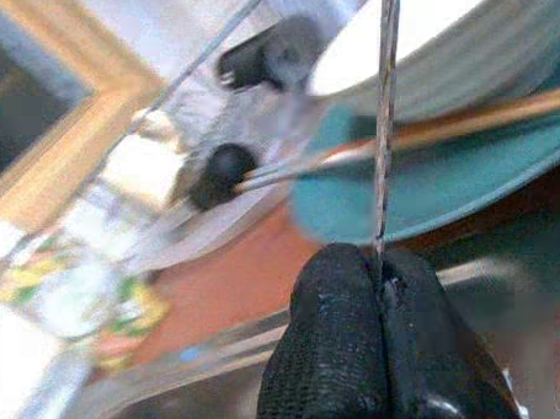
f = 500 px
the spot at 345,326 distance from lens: 7 cm.
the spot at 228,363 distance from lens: 29 cm.
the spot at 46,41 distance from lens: 72 cm.
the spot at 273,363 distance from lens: 7 cm.
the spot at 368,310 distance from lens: 7 cm.
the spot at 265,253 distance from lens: 37 cm.
